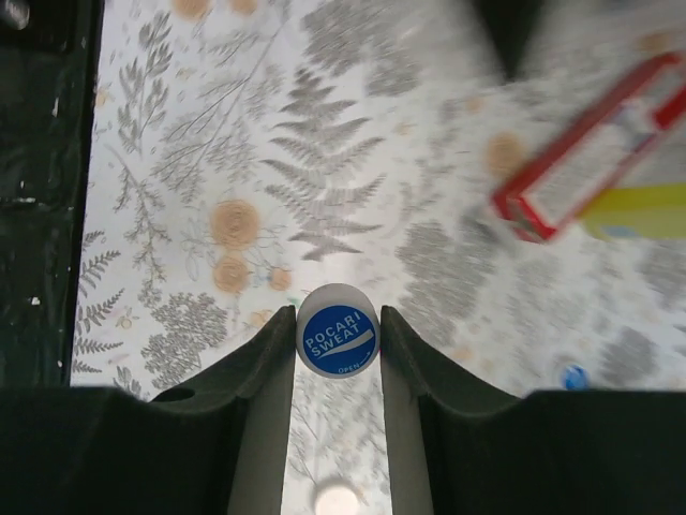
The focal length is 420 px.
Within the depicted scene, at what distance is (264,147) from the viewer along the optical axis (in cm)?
33.7

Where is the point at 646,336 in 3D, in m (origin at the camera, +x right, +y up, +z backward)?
(0.292, -0.071, -0.401)

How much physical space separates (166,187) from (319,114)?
0.135m

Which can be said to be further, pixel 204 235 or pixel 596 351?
pixel 596 351

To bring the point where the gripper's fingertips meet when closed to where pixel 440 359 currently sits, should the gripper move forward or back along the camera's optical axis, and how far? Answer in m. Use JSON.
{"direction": "back", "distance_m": 0.053}

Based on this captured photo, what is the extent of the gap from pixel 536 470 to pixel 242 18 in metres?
0.373

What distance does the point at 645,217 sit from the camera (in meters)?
0.312

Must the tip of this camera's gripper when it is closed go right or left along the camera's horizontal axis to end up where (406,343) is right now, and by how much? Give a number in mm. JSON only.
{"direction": "right", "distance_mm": 17}

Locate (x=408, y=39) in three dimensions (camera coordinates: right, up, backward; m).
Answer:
(0.054, 0.185, -0.347)

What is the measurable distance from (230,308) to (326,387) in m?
0.105

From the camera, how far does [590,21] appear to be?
0.368 m

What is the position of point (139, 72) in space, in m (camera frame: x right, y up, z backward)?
(-0.156, 0.145, -0.319)

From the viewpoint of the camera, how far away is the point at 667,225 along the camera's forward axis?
299 mm

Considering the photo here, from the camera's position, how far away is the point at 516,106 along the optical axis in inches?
14.35

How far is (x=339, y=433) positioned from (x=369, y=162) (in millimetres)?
233

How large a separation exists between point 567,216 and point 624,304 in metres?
0.129

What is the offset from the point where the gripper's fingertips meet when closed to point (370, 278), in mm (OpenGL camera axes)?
(24, 5, -208)

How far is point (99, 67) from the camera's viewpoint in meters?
0.314

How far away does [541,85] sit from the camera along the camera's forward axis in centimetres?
36.6

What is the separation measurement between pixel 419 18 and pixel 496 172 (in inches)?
5.65

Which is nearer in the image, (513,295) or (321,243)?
(321,243)

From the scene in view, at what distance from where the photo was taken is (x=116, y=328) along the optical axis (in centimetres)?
33.2

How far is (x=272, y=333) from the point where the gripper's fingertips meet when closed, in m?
0.040

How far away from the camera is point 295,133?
0.340 m

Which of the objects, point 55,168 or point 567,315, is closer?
point 55,168
